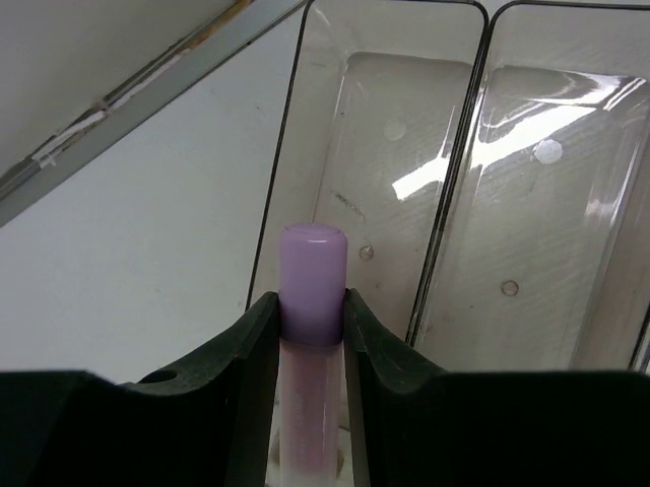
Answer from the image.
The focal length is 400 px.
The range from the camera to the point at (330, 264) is 13.1 centimetres.
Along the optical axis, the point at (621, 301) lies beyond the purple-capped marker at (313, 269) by 6.5 centimetres.
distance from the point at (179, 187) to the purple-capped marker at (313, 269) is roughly 19.1 centimetres
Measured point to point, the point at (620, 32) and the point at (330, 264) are 18.0 centimetres apart.
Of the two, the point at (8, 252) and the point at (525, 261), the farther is the point at (8, 252).
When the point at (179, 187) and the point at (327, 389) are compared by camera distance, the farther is the point at (179, 187).
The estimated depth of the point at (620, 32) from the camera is 18.5 centimetres.
